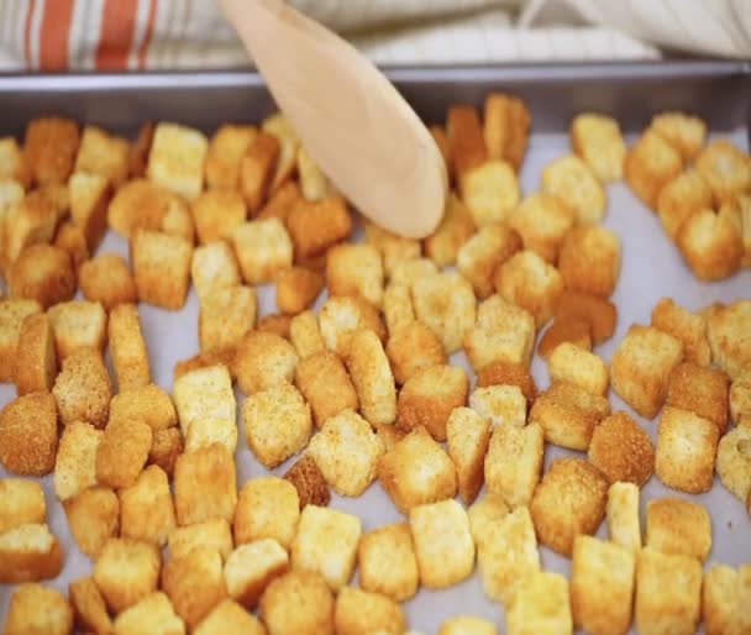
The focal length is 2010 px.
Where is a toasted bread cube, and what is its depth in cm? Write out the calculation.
Position in the image: (568, 503)
Endpoints: (551, 547), (586, 461)
Apparent span = sqrt((586 - 551)^2 + (547 - 461)^2) = 93 px
True span ≈ 2.1 cm
Depth = focal length * true span / apparent span = 2010 * 2.1 / 93 = 45.4 cm
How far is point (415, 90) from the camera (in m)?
0.528
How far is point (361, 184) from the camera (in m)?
0.508
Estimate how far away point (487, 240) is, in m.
0.508
